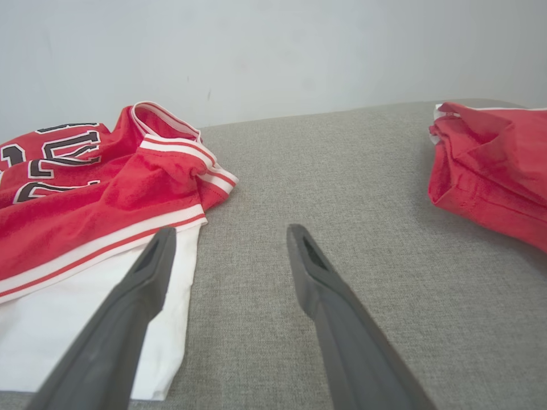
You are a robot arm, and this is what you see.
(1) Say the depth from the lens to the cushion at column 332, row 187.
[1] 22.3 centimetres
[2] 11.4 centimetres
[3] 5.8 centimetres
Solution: 1
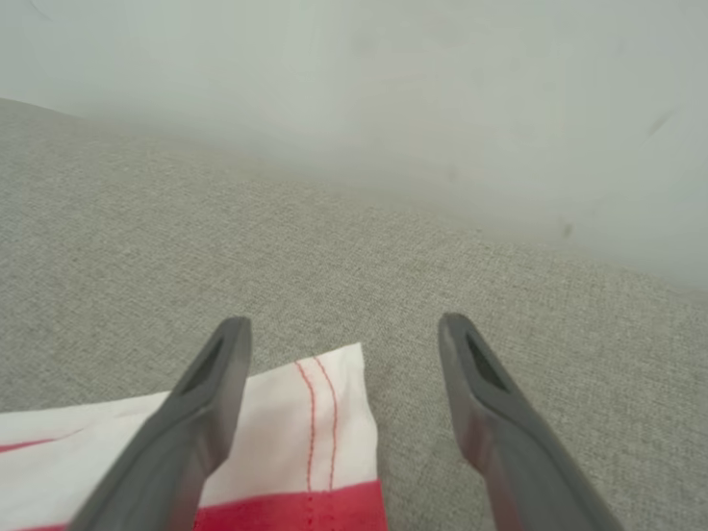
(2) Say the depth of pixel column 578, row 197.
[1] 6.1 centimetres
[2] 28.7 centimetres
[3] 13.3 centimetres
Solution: 2
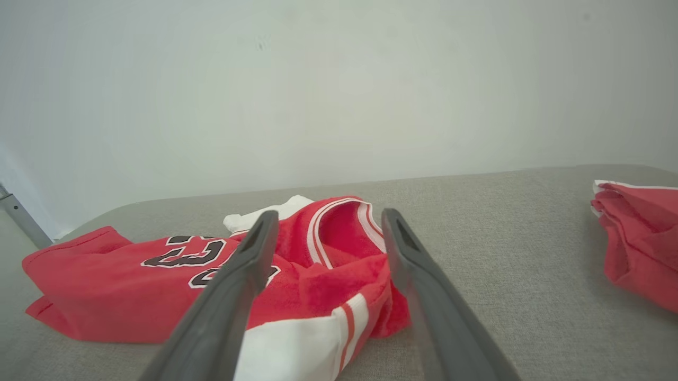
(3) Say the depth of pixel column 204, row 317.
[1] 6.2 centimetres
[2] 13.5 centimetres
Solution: 1
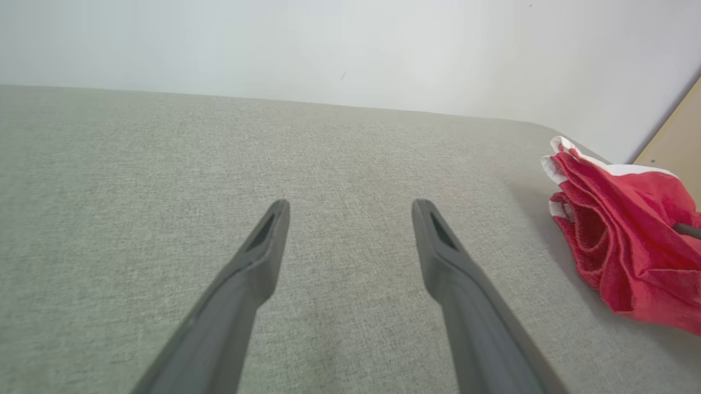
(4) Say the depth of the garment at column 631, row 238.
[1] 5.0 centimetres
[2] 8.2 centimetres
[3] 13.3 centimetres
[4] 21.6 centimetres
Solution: 4
